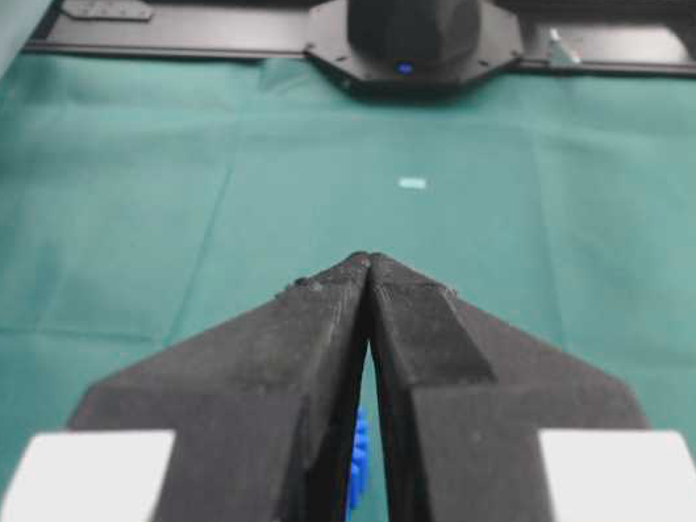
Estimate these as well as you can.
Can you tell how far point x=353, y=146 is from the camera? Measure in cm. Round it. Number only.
66
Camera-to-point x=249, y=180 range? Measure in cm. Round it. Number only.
62
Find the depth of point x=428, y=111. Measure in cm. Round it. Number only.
71
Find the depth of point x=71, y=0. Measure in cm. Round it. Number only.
85
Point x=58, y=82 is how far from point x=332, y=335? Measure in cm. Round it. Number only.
70
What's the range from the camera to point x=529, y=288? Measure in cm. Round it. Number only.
54
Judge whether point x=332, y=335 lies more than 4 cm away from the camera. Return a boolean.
true
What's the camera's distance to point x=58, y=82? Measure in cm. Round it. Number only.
71
